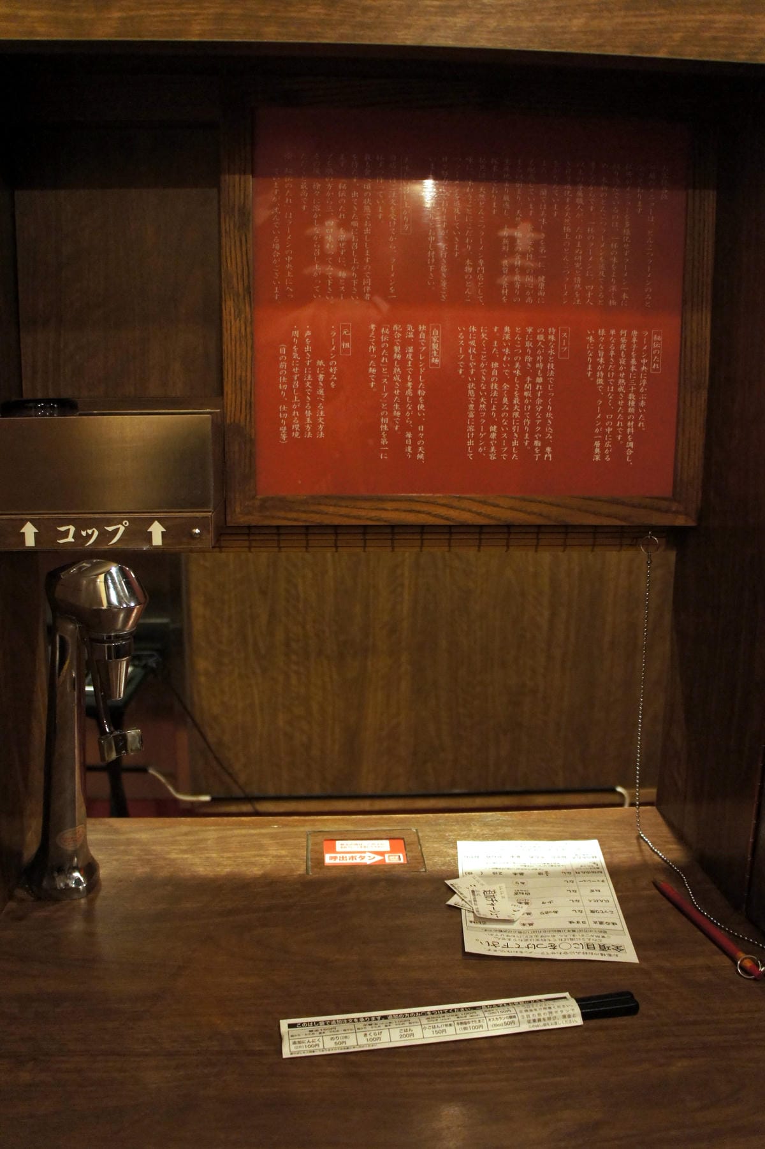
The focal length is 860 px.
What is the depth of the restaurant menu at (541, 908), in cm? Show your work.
Edge pixels: (458, 842), (637, 962)
Physical size ≈ 17.5 cm
Apparent size = sqrt((637 - 458)^2 + (962 - 842)^2) = 216 px
Depth = focal length * physical size / apparent size = 860 * 17.5 / 216 = 69.7 cm
